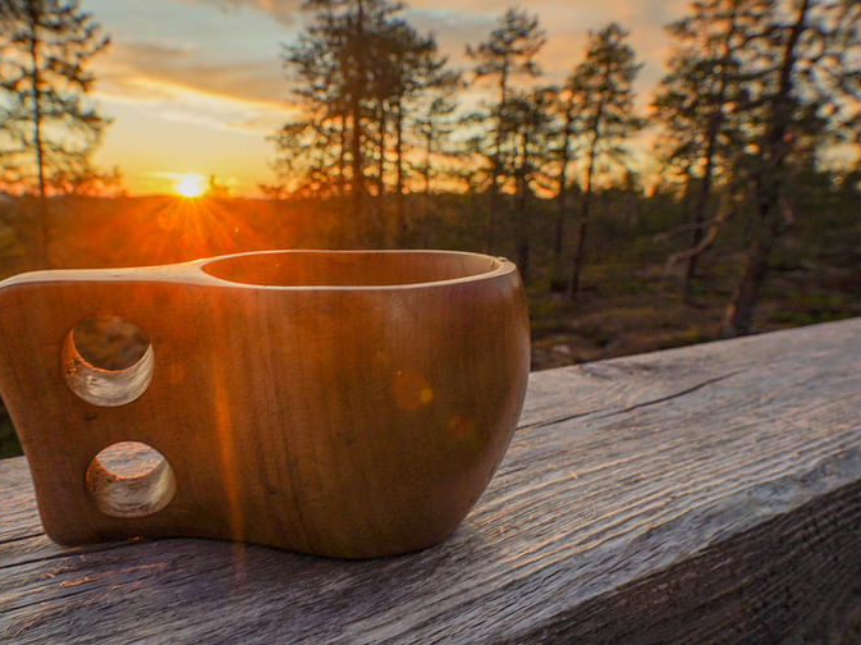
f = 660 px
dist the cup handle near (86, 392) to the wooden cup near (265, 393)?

Approximately 5.1 cm

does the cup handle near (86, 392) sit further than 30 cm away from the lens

No

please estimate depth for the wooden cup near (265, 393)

Approximately 15.6 cm

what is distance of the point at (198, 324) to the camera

Approximately 15.9 cm

